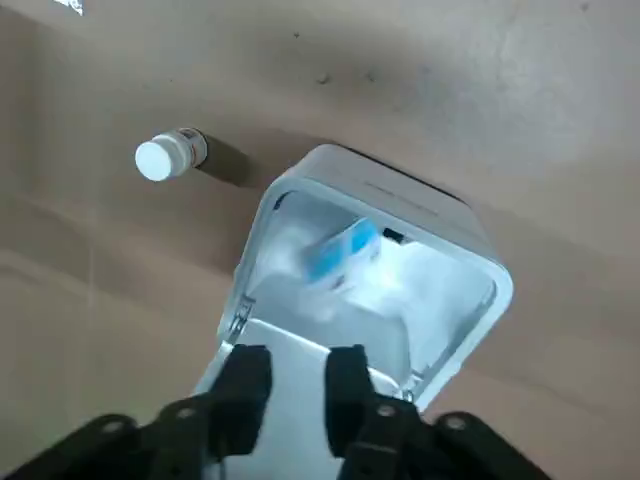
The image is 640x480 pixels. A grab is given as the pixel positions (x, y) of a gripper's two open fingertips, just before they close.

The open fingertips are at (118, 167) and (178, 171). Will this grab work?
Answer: No

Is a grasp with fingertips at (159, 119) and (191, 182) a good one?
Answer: Yes

